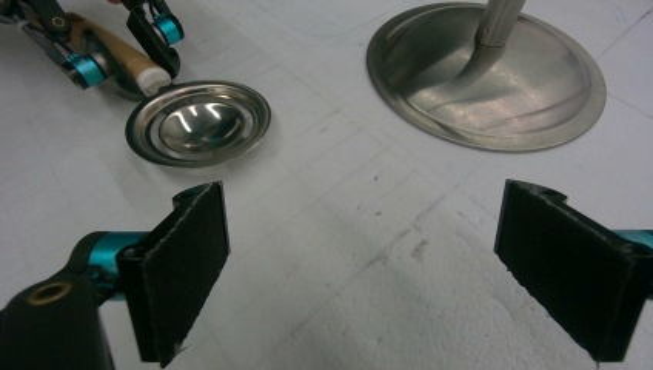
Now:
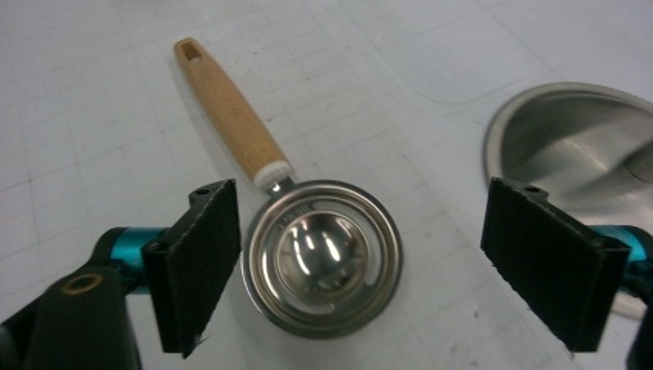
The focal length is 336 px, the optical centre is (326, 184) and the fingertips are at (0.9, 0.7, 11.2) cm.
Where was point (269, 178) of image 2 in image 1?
[150, 81]
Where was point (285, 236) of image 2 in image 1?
[169, 118]
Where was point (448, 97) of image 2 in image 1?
[332, 31]
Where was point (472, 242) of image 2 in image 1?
[365, 128]
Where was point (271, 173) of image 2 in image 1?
[151, 77]
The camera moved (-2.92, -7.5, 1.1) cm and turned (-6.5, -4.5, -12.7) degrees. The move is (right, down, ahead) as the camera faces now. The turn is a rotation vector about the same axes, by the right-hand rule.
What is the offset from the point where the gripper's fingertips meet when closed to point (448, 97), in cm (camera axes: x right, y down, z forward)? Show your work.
Same point in image 1: (332, 31)
Lens distortion: small
Without the rotation = (332, 31) rotated by (6.5, 4.5, 12.7) degrees = (400, -10)
Disparity in y = -10 - 97 = -107 px
Pixels from centre = -10 - 184 = -194 px
Depth = (focal length * move down - pixels from centre * move ahead) / disparity = (336 * (-7.5) - (-194) * 1.1) / (-107) = (-2520 - (-213.4)) / (-107) = -2306.6 / (-107) = 21.6 cm
Right of the camera = (x - centre x) * depth / focal length = (448 - 326) * 21.6 / 336 = 7.8 cm
Down from the camera = (y - centre y) * depth / focal length = (97 - 184) * 21.6 / 336 = -5.6 cm
From the fingertips = (right, down, depth) - fingertips = (7.8, -5.6, 21.6) - (0.9, 0.7, 11.2) = (6.9, -6.3, 10.4) cm
Would closing now pinch that exact spot? no
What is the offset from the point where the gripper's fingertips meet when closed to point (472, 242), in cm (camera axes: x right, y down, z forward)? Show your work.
Same point in image 1: (365, 128)
Lens distortion: small
Without the rotation = (365, 128) rotated by (6.5, 4.5, 12.7) degrees = (409, 101)
Disparity in y = 101 - 242 = -141 px
Pixels from centre = 101 - 184 = -83 px
Depth = (focal length * move down - pixels from centre * move ahead) / disparity = (336 * (-7.5) - (-83) * 1.1) / (-141) = (-2520 - (-91.3)) / (-141) = -2428.7 / (-141) = 17.2 cm
Right of the camera = (x - centre x) * depth / focal length = (472 - 326) * 17.2 / 336 = 7.5 cm
Down from the camera = (y - centre y) * depth / focal length = (242 - 184) * 17.2 / 336 = 3.0 cm
From the fingertips = (right, down, depth) - fingertips = (7.5, 3.0, 17.2) - (0.9, 0.7, 11.2) = (6.6, 2.3, 6.0) cm
Would closing now pinch that exact spot? no
